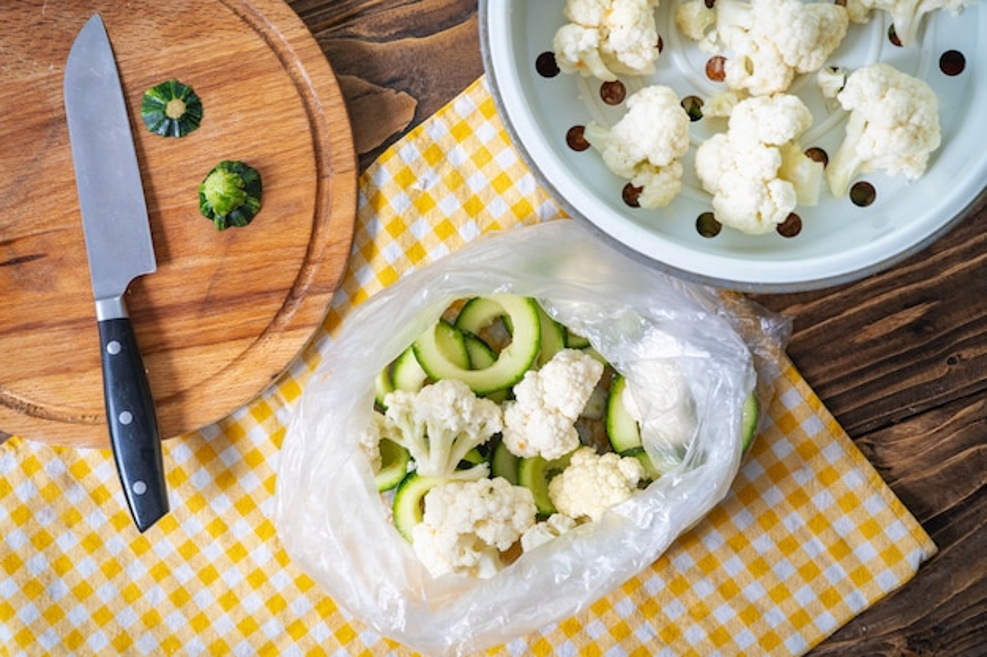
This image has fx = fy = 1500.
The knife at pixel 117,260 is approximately 3.5 cm in width.
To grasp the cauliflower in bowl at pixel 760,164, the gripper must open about 6.7 cm.
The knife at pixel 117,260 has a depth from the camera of 85.2 cm.
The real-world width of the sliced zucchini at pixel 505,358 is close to 5.1 cm.
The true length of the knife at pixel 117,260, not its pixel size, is 28.6 cm.
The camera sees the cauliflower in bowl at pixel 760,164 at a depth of 79.1 cm.
